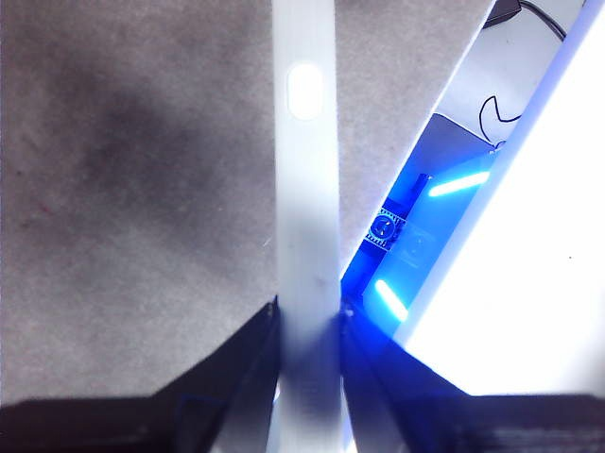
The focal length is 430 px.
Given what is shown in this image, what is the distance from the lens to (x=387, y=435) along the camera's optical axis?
0.08 m

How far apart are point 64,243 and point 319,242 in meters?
0.16

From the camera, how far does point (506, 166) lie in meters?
0.23

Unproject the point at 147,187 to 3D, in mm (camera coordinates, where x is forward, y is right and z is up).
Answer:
(219, -82, 20)

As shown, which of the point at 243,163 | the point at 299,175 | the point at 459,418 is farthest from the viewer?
the point at 243,163

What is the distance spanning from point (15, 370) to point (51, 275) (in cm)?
5.3

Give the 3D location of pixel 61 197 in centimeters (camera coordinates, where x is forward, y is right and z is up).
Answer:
(21.5, -12.3, 1.5)

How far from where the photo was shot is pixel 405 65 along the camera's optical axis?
227 mm

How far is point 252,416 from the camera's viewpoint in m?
0.09

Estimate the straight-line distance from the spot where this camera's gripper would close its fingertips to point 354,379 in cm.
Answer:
2.3

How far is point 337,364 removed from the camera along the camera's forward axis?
0.379 feet

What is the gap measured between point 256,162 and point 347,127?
0.05 metres

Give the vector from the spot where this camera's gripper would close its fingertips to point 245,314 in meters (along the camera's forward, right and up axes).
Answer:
(0.105, -0.035, -0.017)

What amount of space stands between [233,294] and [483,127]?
93.9 cm

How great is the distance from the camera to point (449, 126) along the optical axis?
886mm

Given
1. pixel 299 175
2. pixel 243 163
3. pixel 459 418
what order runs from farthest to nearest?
pixel 243 163, pixel 299 175, pixel 459 418

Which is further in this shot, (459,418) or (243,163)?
(243,163)

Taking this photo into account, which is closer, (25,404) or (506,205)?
(25,404)

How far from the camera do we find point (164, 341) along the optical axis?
22.5 centimetres

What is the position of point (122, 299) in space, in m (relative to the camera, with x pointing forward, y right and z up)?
(0.221, -0.096, -0.037)

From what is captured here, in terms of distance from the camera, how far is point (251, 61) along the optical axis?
0.22m

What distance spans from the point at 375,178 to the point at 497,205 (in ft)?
0.22

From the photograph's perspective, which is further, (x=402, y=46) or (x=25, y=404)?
(x=402, y=46)

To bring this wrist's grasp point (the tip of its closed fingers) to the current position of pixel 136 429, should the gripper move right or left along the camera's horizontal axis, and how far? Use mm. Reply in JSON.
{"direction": "left", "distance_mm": 22}

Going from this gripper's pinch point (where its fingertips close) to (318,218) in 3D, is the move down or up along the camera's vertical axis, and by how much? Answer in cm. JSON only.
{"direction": "up", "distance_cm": 3.2}

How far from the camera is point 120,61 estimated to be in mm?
214
